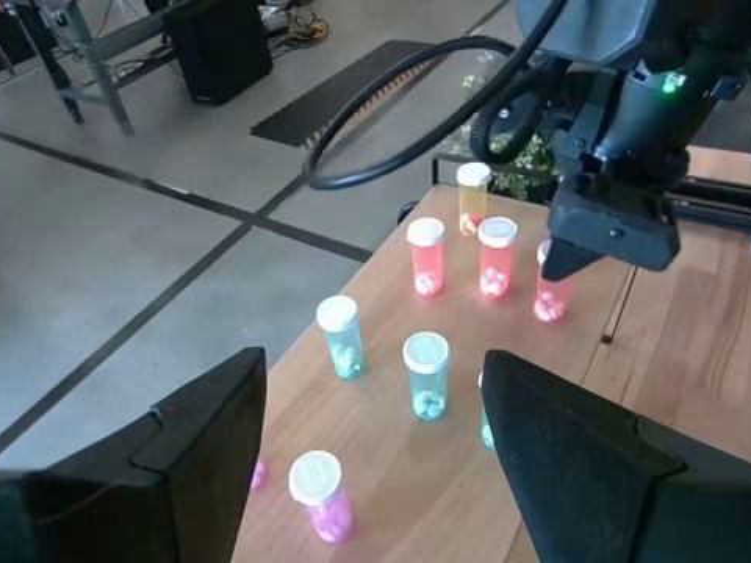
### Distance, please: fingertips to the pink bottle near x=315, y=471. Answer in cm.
approximately 16.2 cm

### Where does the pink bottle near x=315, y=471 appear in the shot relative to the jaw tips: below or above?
below

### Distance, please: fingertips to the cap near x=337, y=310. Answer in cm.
approximately 23.1 cm

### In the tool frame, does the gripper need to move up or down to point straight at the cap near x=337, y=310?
down

